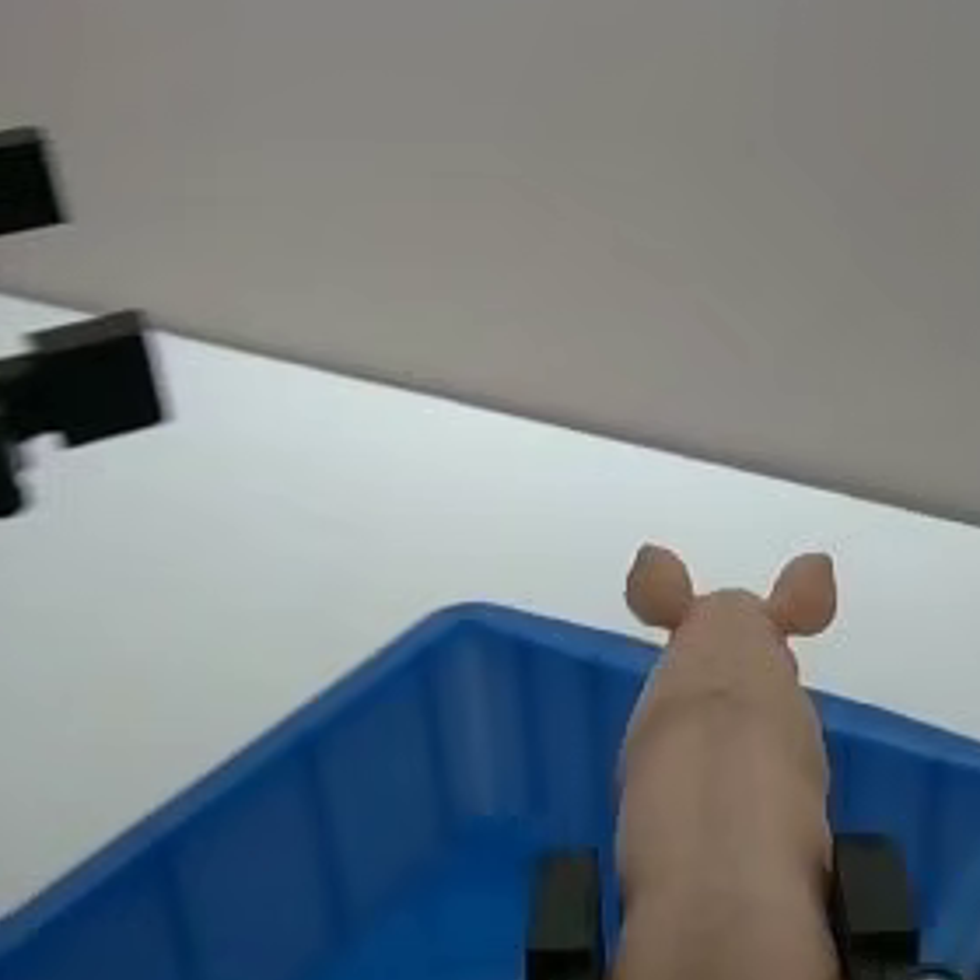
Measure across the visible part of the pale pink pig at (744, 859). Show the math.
Physical span ≈ 2.4 cm
Edges: (617, 859), (827, 859)
Span in pixels = 827 - 617 = 210 px
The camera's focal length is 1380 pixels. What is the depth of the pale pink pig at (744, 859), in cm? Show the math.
Distance = focal length × physical span / span in pixels = 1380 × 2.4 / 210 = 15.8 cm
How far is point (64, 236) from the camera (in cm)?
87.4
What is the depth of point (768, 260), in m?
0.604
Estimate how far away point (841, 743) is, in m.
0.338
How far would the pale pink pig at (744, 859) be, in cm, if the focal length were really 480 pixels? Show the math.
Distance = focal length × physical span / span in pixels = 480 × 2.4 / 210 = 5.5 cm
